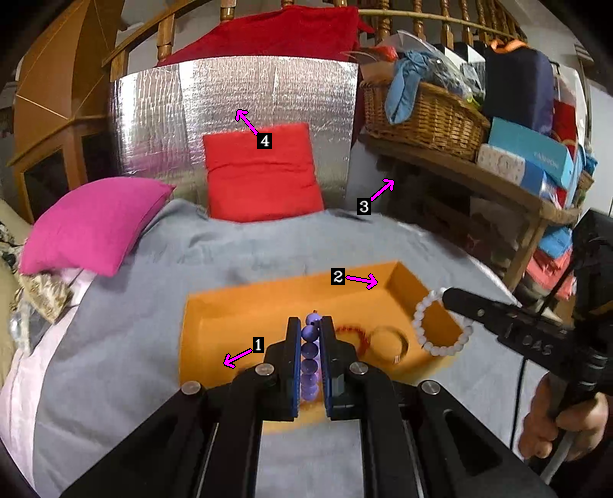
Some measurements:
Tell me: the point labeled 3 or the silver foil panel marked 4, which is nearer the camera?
The silver foil panel marked 4 is closer.
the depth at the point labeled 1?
293 mm from the camera.
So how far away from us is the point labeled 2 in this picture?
Somewhere near 419 mm.
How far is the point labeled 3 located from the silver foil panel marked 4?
That's roughly 790 mm.
